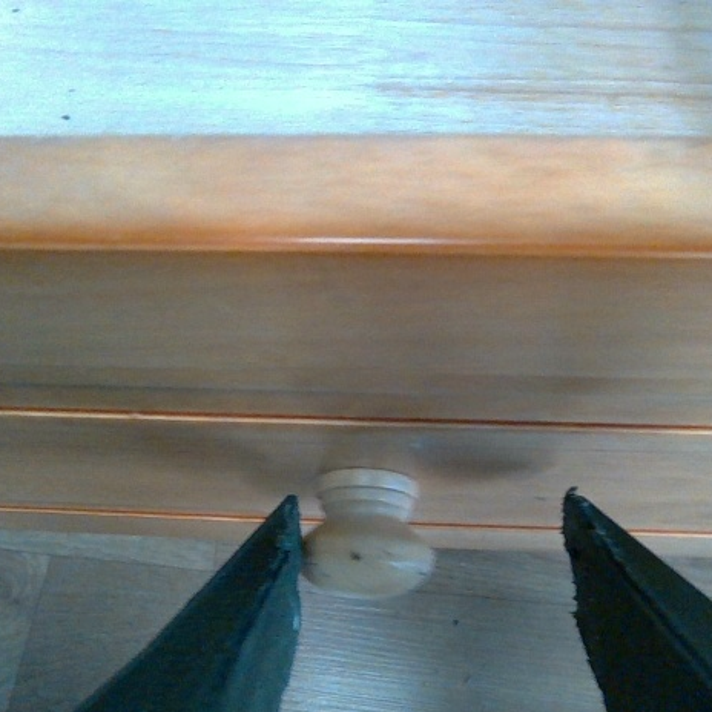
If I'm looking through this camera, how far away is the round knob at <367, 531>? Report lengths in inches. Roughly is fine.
4
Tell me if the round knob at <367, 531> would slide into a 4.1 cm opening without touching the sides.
Yes.
